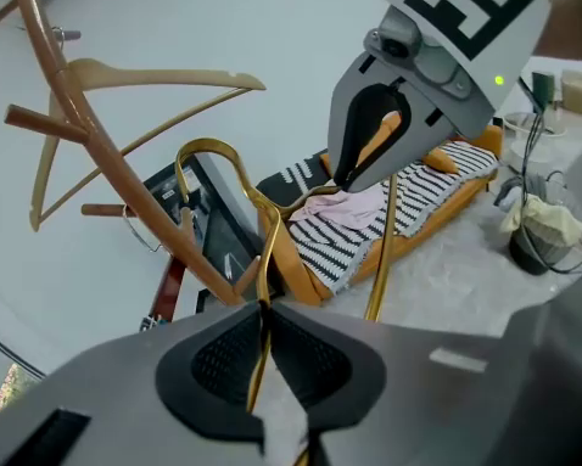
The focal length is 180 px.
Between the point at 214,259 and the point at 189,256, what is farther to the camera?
the point at 214,259

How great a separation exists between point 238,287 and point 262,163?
97.6 cm

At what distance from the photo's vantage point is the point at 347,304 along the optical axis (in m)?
1.058

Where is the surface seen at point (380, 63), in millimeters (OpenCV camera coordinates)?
(74, -123, 101)

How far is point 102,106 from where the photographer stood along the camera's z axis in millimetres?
576

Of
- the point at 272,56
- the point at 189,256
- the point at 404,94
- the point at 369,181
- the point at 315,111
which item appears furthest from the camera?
the point at 315,111

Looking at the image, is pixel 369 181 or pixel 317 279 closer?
pixel 369 181

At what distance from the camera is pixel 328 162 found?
1152 mm

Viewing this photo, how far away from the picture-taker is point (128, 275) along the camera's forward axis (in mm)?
775

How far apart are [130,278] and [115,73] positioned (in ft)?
3.495

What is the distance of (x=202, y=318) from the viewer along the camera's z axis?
8.0 centimetres

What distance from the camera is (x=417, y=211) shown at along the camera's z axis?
2.828 ft

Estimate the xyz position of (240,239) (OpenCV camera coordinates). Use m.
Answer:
(-0.261, 0.035, 0.931)

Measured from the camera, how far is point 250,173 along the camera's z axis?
112.4 centimetres

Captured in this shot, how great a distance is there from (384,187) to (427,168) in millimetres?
331

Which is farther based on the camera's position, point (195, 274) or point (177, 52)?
point (177, 52)

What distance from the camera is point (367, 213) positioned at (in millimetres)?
947

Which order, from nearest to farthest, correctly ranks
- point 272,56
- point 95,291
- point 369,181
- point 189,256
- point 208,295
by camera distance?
point 369,181
point 189,256
point 95,291
point 272,56
point 208,295

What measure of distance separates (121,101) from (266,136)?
925 millimetres

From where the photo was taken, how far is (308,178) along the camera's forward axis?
3.866 feet

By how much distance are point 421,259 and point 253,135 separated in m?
1.272

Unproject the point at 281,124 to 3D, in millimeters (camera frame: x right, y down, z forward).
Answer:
(-39, -663, 1011)

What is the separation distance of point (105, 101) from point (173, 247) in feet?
4.079
